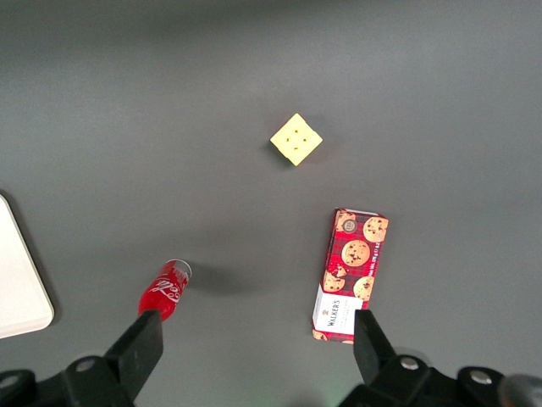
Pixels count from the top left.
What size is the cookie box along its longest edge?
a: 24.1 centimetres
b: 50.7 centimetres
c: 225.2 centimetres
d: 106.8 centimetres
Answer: a
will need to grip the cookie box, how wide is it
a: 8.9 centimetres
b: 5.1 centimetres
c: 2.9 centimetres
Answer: a
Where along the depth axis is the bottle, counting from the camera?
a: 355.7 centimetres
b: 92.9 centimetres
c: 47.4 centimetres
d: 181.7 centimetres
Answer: c
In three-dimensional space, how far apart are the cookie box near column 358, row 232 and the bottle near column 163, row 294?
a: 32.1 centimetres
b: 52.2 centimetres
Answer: a
